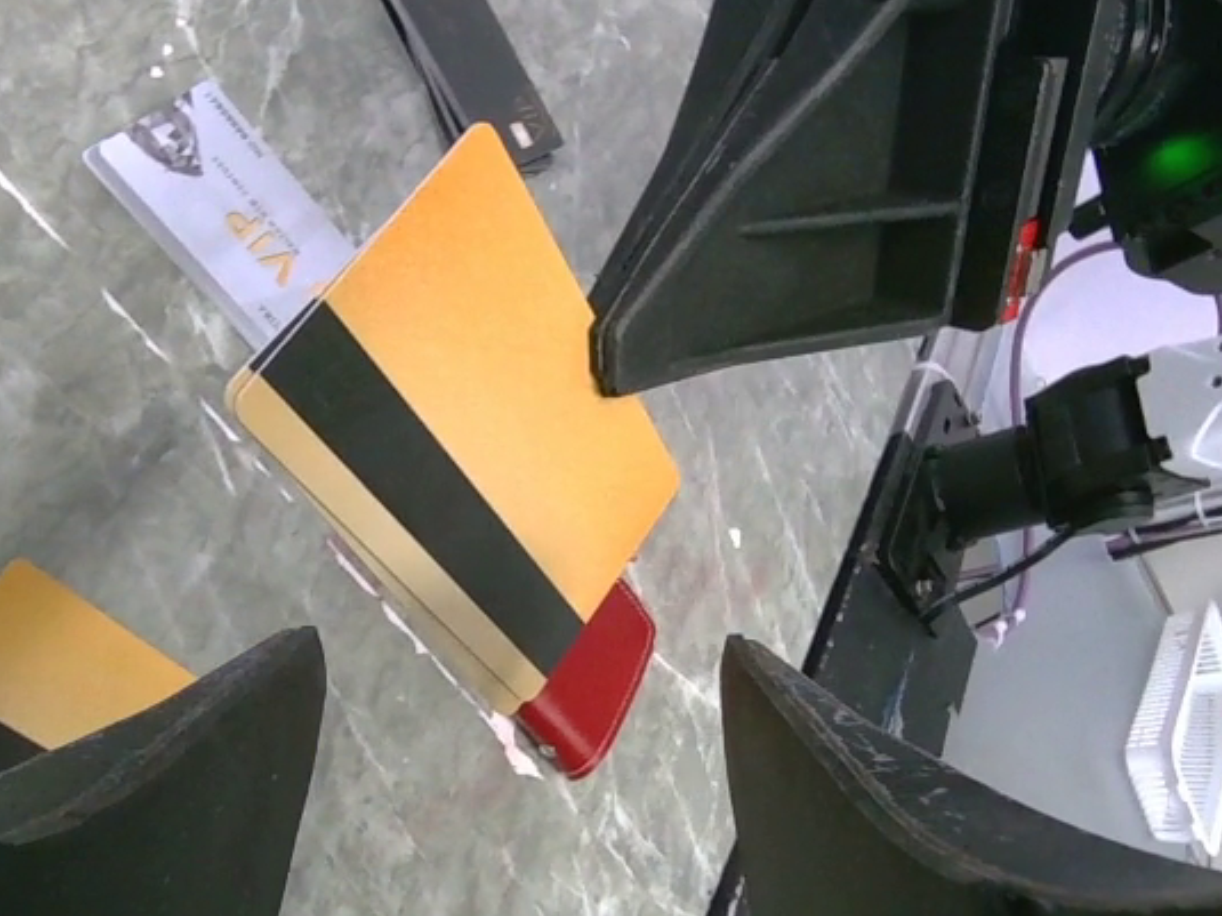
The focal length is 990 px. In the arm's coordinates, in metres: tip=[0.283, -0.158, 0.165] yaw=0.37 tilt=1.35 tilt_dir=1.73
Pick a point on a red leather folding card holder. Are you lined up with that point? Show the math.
Red leather folding card holder: pixel (572, 716)
Where the gripper would land if it went straight down: (457, 674)
Gap right in the image ≈ 0.143 m
Gap up in the image ≈ 0.034 m (measured parallel to the ground, though from here the point appears below the landing spot)
Image right, in the arm's axes = (cos(yaw), sin(yaw)) = (cos(0.37), sin(0.37)) = (0.932, 0.362)
Image up, in the arm's axes = (-sin(yaw), cos(yaw)) = (-0.362, 0.932)
Move = gap right × image right + gap up × image up = 0.143 × (0.932, 0.362) + 0.034 × (-0.362, 0.932) = (0.121, 0.083) m
Goal = tip + move = (0.283, -0.158) + (0.121, 0.083) = (0.404, -0.075) m
Length of the move = √(0.121² + 0.083²) = 0.147 m
Lined up (within 0.02 m)? 0.147 ≥ 0.02, so no
